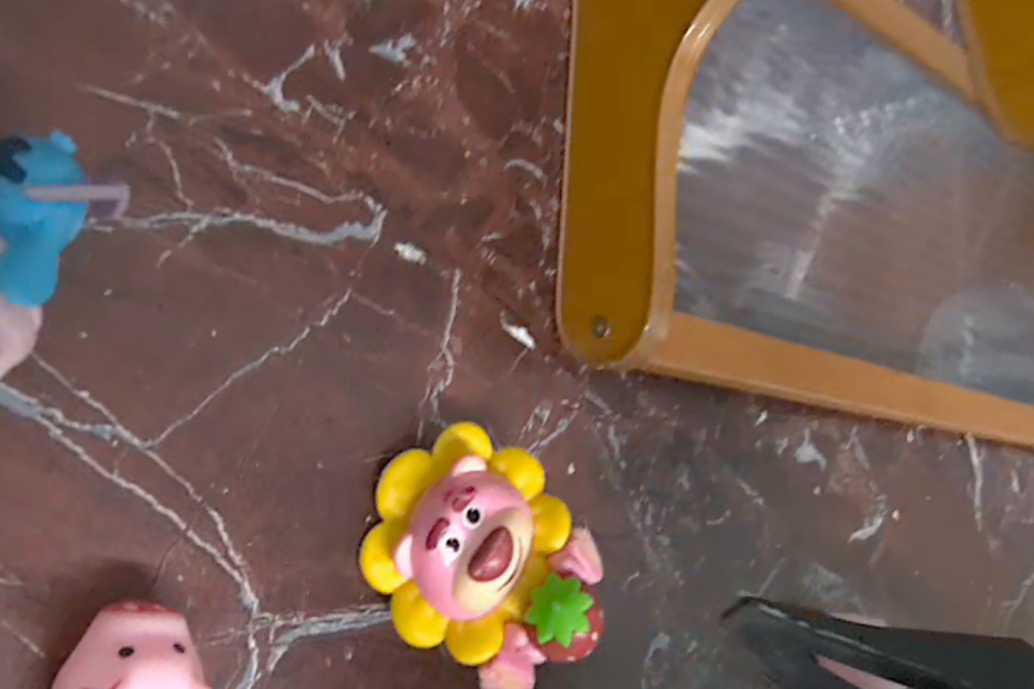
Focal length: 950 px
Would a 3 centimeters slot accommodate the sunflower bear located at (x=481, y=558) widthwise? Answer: no
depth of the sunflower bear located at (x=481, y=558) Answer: Roughly 249 millimeters from the viewpoint.
